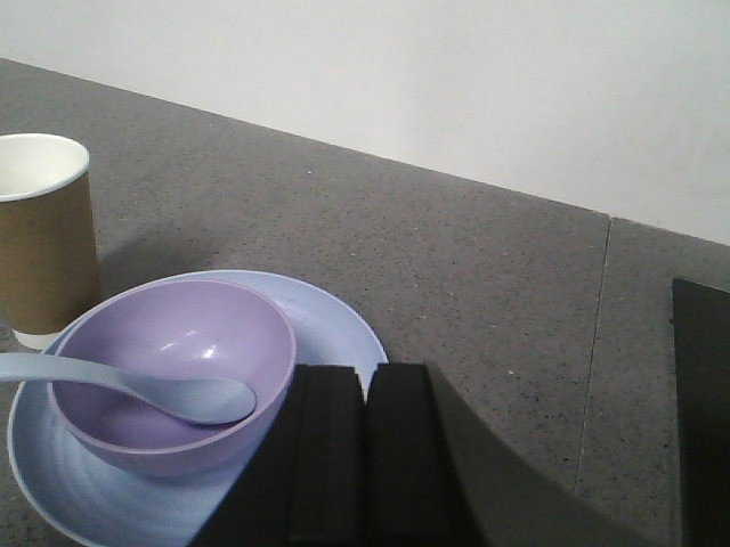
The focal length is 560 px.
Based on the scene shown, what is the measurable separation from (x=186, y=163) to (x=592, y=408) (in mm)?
485

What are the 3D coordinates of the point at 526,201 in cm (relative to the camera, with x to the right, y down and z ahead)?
(18.1, -6.1, 63.4)

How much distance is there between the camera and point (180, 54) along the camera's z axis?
2.455 feet

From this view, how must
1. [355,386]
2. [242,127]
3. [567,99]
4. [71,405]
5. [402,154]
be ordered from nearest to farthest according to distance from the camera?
[355,386] < [71,405] < [567,99] < [402,154] < [242,127]

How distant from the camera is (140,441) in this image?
12.95 inches

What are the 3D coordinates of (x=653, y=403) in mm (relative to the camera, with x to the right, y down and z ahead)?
(203, 105, 403)

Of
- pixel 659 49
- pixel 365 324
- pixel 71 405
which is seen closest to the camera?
pixel 71 405

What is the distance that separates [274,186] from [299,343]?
0.840 ft

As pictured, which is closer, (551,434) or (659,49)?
(551,434)

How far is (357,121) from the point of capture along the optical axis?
2.274 ft

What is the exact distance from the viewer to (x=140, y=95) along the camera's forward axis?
806 mm

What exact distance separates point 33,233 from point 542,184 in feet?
1.64

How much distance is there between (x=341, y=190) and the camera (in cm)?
61.9

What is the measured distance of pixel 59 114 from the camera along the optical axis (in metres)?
0.72

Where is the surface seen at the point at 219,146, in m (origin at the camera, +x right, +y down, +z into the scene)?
(-0.176, -0.133, 0.689)

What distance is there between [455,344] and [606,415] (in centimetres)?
11.3

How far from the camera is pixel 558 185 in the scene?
2.076ft

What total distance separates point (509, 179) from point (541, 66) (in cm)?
12.8

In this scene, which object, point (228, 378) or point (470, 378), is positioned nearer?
point (228, 378)

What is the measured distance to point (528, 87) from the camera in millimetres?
594

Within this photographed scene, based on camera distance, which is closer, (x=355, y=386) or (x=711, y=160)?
(x=355, y=386)

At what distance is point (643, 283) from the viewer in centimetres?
52.3

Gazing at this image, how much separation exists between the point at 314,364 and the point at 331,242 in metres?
0.17
